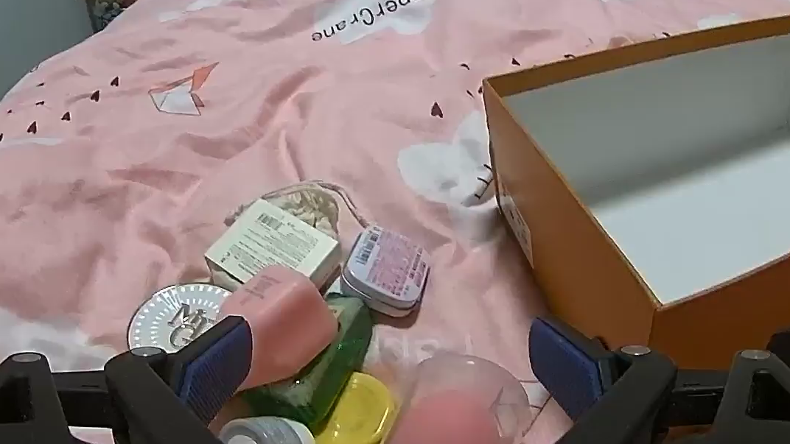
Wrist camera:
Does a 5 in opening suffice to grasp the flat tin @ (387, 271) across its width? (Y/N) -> Y.
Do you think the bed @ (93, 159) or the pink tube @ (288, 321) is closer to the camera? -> pink tube
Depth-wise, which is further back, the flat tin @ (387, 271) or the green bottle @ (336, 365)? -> flat tin
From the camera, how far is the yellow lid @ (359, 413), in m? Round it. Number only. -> 0.27
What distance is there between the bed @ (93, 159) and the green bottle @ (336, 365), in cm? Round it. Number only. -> 27
